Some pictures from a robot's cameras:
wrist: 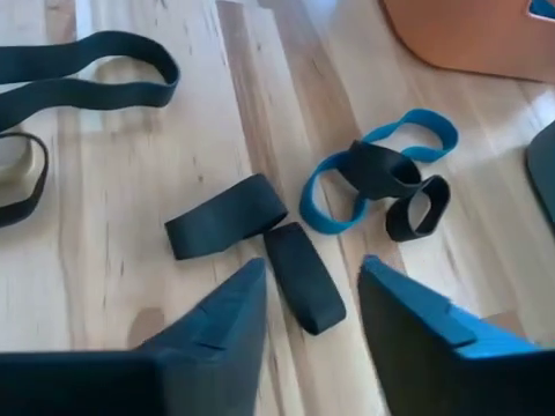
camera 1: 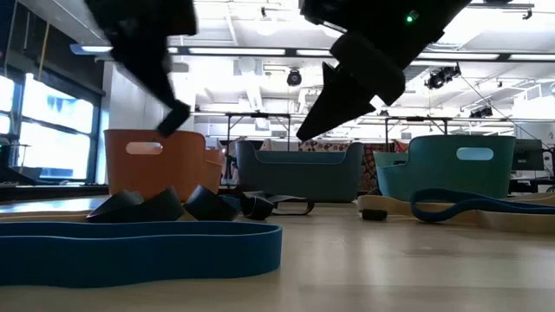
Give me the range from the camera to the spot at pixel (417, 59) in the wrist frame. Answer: ~32.8 cm.
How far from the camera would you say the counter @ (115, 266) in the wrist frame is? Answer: ~17.0 cm.
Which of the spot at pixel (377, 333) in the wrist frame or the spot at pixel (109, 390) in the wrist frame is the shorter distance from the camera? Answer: The spot at pixel (109, 390) in the wrist frame.
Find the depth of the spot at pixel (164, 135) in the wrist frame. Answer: ~20.6 cm.
